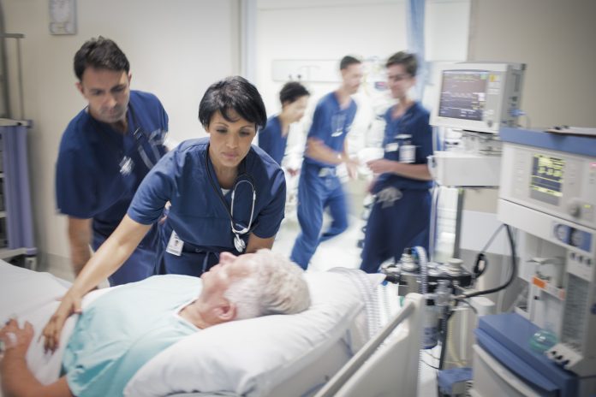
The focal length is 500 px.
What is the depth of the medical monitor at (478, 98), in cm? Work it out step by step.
Endpoints: (435, 98), (520, 98)
Actual span ≈ 32.6 cm
Span in pixels = 520 - 435 = 85 px
Depth = focal length * actual span / span in pixels = 500 * 32.6 / 85 = 191.8 cm
